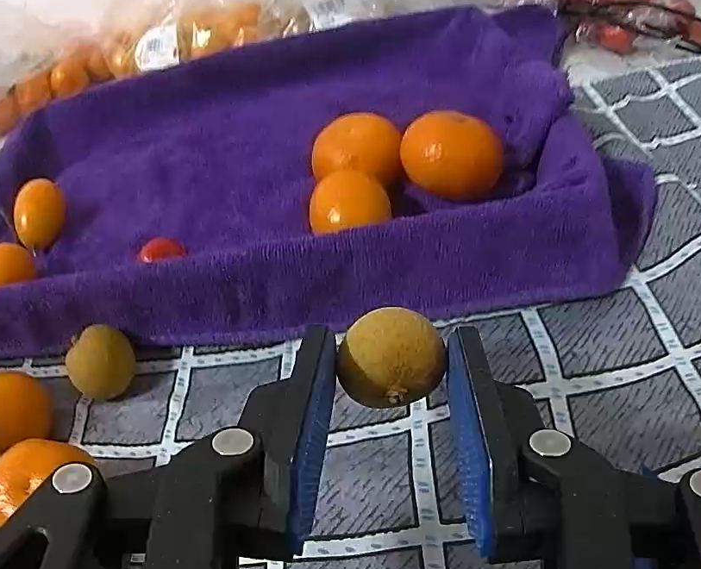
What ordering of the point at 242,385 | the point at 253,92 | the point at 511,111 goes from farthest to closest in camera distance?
the point at 253,92 > the point at 511,111 > the point at 242,385

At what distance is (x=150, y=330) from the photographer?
0.19m

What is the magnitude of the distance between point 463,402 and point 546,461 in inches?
0.96

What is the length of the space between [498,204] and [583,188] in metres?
0.03

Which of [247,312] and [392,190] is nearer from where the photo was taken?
[247,312]

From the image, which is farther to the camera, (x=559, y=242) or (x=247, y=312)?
(x=247, y=312)

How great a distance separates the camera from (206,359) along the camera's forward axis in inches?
7.58

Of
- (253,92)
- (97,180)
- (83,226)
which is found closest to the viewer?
(83,226)

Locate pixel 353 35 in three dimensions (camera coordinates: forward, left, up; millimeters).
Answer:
(308, 0, 156)

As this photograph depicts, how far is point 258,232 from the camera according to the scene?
23.0 cm

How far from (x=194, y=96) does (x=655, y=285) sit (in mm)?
298

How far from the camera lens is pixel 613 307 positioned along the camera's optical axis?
16.4cm

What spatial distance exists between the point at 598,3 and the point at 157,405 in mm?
351

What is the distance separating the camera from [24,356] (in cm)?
20.4

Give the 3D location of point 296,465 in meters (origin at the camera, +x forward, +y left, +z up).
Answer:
(0.079, 0.009, -0.028)

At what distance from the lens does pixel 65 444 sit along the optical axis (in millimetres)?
146

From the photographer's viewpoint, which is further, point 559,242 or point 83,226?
point 83,226

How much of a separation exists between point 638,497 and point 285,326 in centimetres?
13.4

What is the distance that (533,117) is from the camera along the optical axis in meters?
0.20

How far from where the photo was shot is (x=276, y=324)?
184 mm

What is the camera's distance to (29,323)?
0.625 ft

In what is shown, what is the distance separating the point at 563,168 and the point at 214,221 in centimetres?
15.5

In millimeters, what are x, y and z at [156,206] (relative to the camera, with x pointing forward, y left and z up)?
(262, 101, 38)
